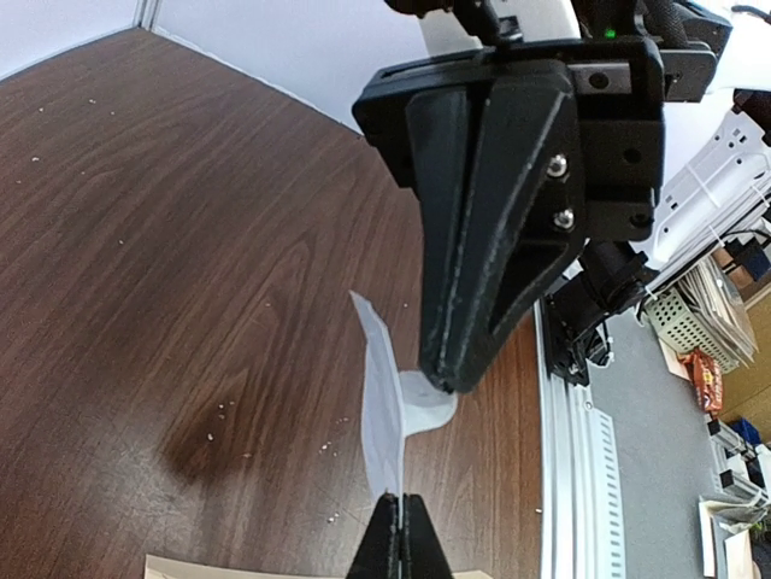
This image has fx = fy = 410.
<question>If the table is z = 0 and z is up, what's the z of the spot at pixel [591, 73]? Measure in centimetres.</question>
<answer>24.8 centimetres</answer>
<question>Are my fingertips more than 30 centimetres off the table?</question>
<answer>no</answer>
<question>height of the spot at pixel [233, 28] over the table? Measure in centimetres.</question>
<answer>3.6 centimetres</answer>
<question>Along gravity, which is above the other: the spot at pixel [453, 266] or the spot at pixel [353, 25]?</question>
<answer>the spot at pixel [453, 266]</answer>
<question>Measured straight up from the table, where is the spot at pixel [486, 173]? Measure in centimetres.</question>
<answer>21.4 centimetres</answer>
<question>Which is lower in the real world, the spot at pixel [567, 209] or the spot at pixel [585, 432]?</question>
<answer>the spot at pixel [585, 432]</answer>
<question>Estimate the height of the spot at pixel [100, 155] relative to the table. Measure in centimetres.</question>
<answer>0.0 centimetres</answer>
